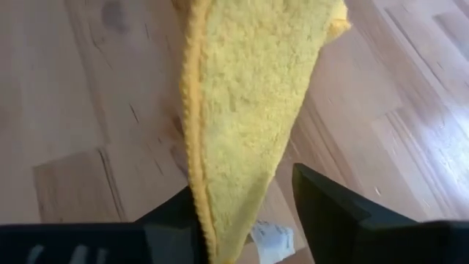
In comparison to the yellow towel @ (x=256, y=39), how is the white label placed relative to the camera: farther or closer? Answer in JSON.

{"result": "farther"}

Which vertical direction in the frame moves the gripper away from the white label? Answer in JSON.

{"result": "up"}

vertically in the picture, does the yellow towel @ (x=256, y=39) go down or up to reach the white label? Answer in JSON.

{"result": "down"}

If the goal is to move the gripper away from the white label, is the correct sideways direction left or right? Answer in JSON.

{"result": "left"}

